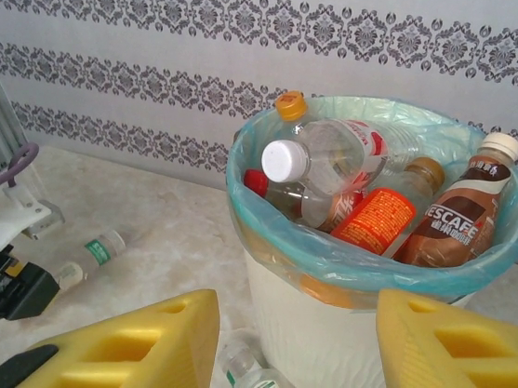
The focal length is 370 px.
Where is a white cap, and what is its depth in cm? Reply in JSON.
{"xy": [285, 159], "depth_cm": 27.1}
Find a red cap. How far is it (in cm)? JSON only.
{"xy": [256, 180], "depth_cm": 34.0}
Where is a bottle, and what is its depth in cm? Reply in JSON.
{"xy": [455, 232], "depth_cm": 29.9}
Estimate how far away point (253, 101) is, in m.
0.618
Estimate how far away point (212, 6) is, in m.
0.543
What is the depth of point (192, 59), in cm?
60.3
